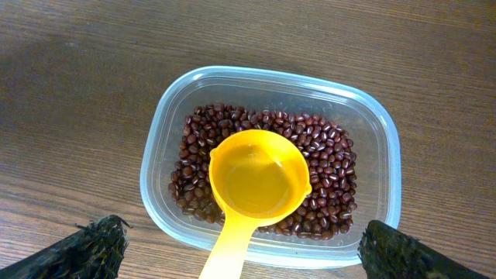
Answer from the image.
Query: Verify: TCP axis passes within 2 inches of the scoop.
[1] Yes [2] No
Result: [1] Yes
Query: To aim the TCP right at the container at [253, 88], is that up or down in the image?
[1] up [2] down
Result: [1] up
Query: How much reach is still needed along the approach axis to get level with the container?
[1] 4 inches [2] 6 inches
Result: [1] 4 inches
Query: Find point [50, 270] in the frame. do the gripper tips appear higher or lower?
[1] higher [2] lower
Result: [1] higher
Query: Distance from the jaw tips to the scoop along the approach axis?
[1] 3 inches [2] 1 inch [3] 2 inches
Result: [1] 3 inches
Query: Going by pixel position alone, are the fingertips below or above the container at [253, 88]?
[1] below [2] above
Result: [1] below
